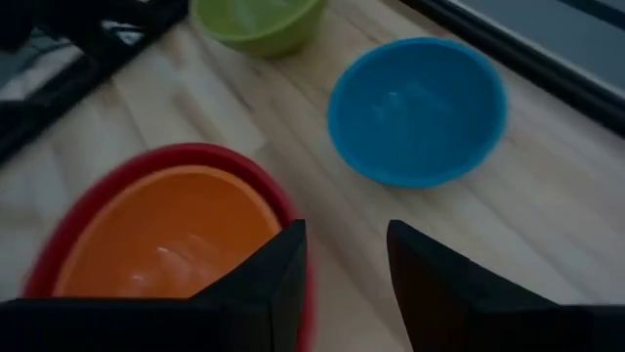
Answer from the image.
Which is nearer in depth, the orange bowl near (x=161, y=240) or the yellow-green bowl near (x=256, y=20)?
The orange bowl is nearer the lens.

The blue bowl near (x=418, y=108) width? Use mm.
I'd say 155 mm.

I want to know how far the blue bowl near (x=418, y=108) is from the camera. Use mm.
It's roughly 343 mm from the lens.

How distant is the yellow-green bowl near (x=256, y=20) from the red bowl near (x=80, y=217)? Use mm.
Close to 340 mm.

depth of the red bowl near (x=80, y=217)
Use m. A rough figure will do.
0.30 m or so.

